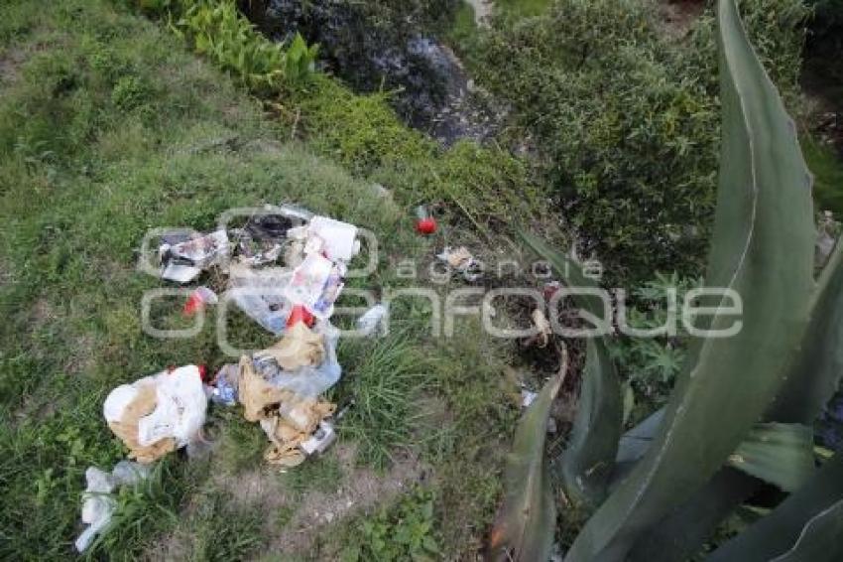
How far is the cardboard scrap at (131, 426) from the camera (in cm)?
233.4
